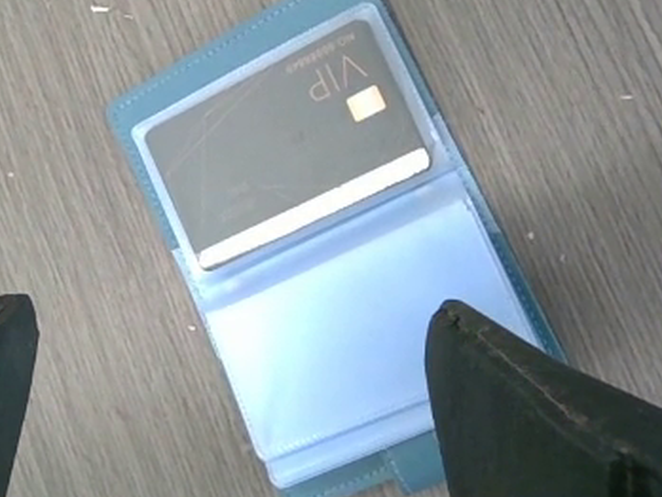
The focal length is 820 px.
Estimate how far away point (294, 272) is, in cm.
27.0
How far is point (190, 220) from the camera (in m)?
0.283
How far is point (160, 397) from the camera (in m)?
0.297
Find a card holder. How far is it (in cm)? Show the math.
Location: (313, 198)
Opposite edges: (201, 317), (473, 182)
Size in pixels = √((473 - 201)² + (317 - 182)²) = 304 px
Real size ≈ 10.0 cm
Distance from the camera = focal length · real size / size in pixels = 820 · 10.0 / 304 = 27.0 cm
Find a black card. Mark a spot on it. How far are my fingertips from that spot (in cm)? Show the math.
Where the fingertips would meet: at (224, 316), depth ≈ 14.9 cm
Black card: at (298, 141), depth ≈ 27.1 cm
Ahead = object depth - fingertip depth = 27.1 - 14.9 = 12.2 cm
Right of the fingertips ≈ 2.2 cm
Down from the fingertips ≈ -4.3 cm
Straight-line distance = √(ahead² + right² + down²) = √(12.2² + 2.2² + (-4.3)²) = 13.1 cm
